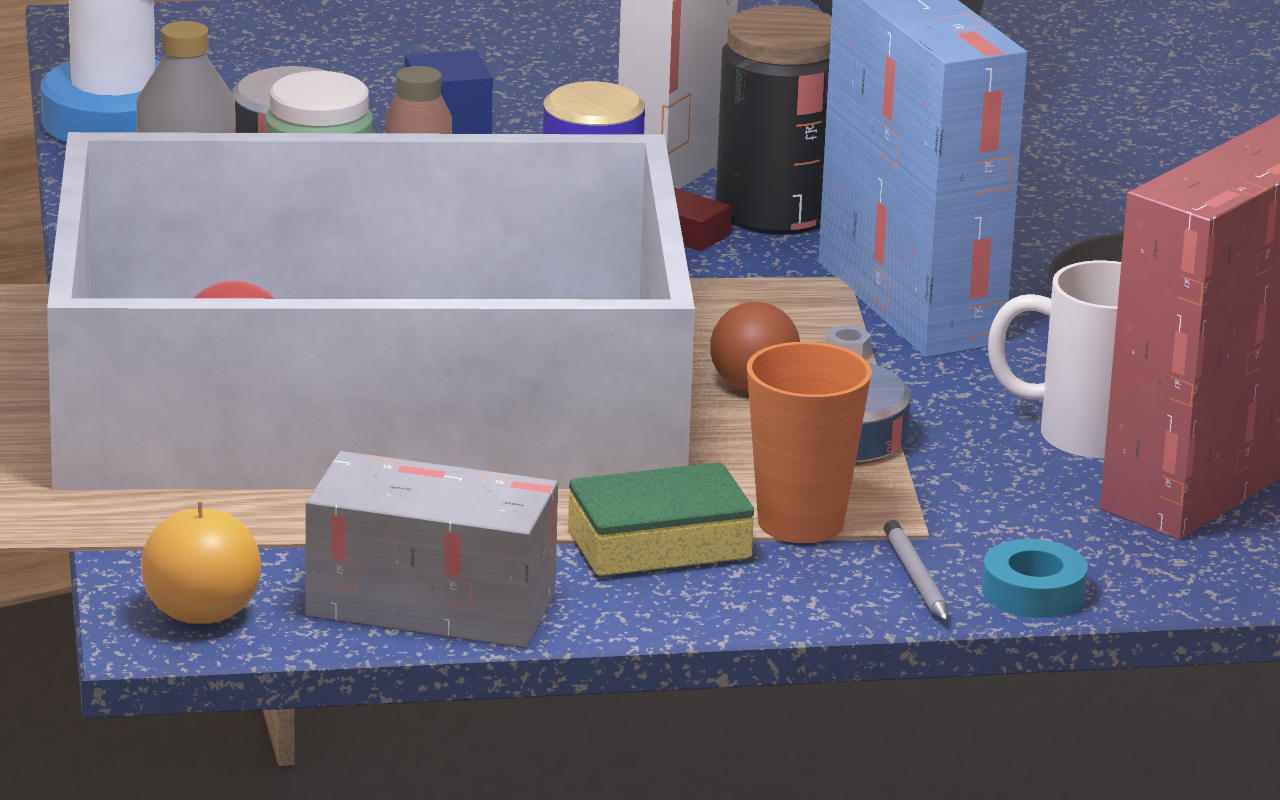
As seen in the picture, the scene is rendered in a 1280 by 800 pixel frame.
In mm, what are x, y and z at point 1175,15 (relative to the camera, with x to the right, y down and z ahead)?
(407, -292, 3499)

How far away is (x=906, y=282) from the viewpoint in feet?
9.706

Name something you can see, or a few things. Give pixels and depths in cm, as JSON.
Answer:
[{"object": "ball", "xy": [747, 338], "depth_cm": 285.9}, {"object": "box", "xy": [431, 548], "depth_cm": 258.4}]

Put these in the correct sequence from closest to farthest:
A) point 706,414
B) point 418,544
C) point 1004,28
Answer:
1. point 418,544
2. point 706,414
3. point 1004,28

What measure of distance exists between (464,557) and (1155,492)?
436 mm

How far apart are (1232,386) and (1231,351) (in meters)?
0.025

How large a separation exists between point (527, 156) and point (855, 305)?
0.244 metres

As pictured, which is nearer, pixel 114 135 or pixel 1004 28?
pixel 114 135

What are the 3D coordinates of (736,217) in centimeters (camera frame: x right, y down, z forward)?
(6.5, -12.3, 311.4)

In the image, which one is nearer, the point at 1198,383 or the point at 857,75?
the point at 1198,383

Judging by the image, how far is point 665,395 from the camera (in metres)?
2.744

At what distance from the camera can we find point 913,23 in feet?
9.569

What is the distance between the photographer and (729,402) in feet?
9.446

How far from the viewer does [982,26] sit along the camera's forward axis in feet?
9.567

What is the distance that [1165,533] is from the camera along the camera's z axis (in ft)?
9.004

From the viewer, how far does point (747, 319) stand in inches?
112.75

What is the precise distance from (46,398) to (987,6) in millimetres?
954

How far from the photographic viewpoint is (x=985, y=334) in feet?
9.721
